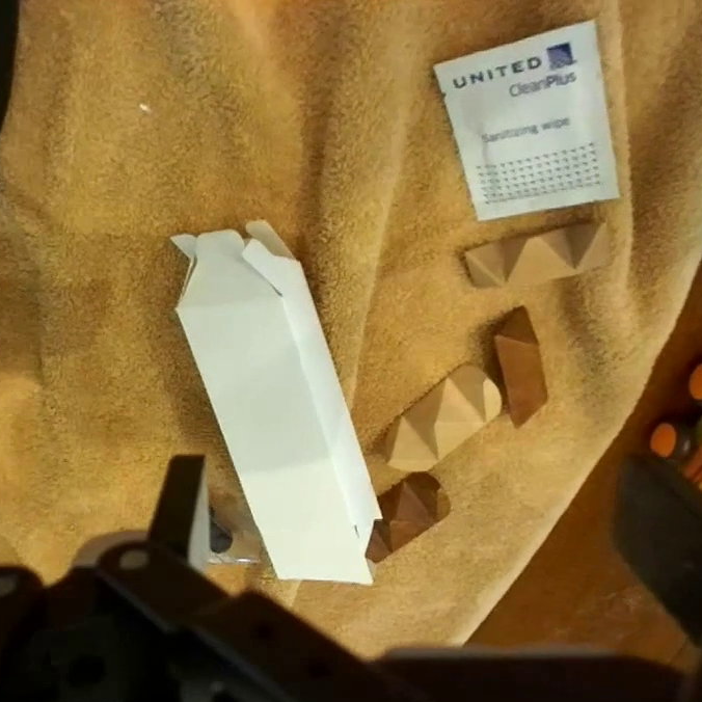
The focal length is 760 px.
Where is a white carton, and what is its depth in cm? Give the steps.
Position in the image: (282, 415)
Edges: (220, 428), (340, 386)
Size in the image = √((340 − 220)² + (428 − 386)²) = 127 px
Physical size ≈ 6.0 cm
Depth = focal length × physical size ÷ size in the image = 760 × 6.0 ÷ 127 = 35.9 cm
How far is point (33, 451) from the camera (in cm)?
43.3
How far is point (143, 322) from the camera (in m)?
0.38
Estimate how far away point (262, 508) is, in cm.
38.0
